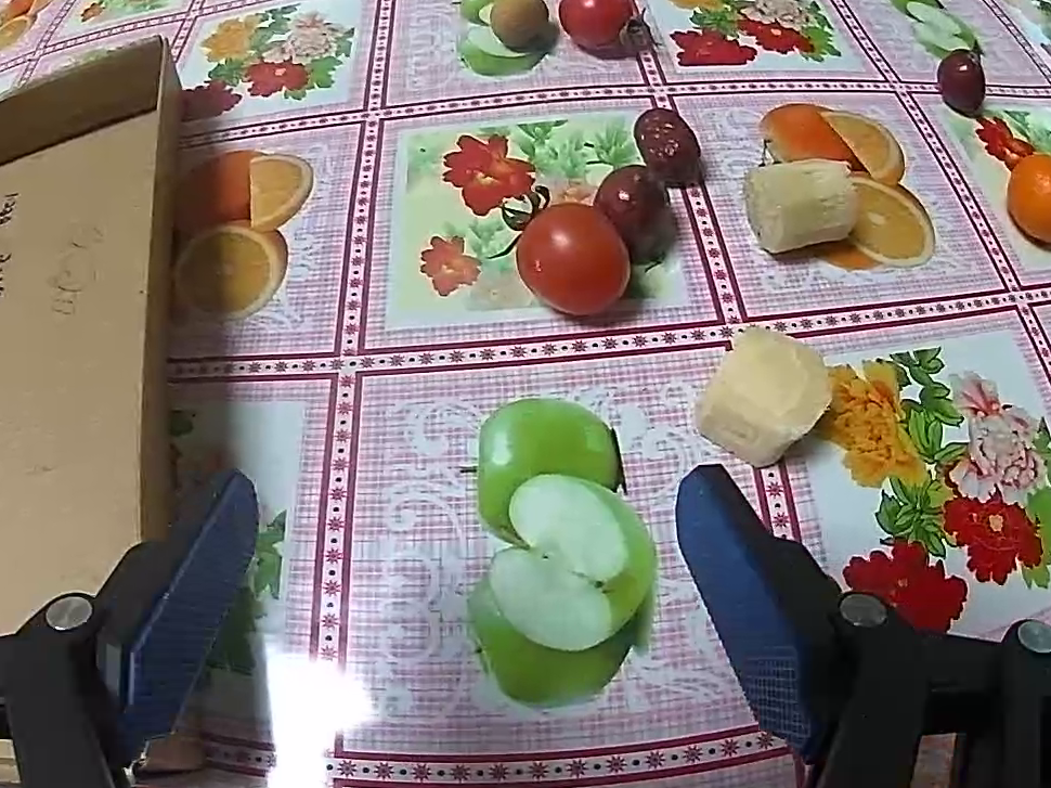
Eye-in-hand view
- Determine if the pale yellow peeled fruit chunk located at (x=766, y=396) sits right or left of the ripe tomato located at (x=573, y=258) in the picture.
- Right.
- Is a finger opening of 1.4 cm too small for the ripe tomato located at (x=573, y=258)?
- Yes.
